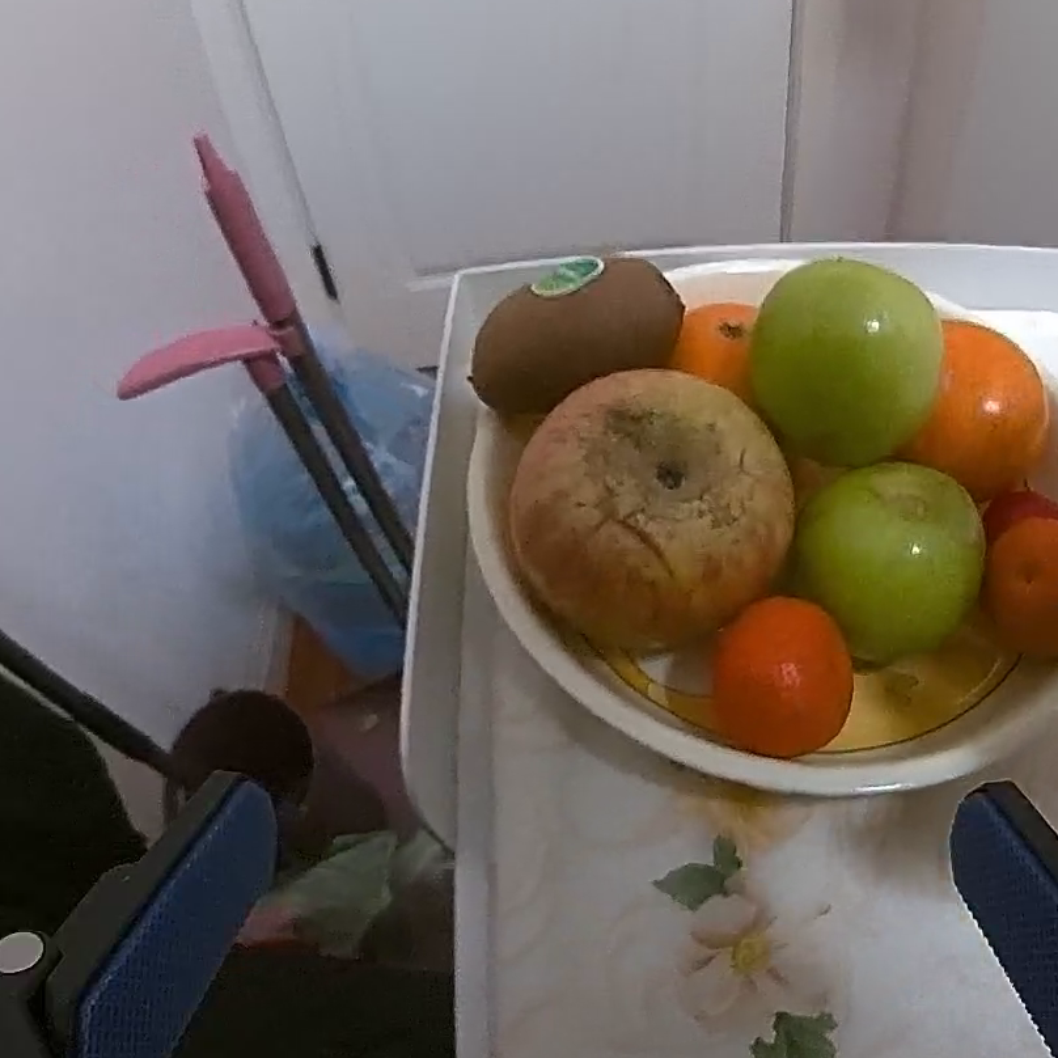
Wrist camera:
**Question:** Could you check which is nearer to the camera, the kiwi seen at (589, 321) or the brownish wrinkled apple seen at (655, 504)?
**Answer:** the brownish wrinkled apple

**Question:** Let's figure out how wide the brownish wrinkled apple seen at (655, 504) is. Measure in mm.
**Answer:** ~69 millimetres

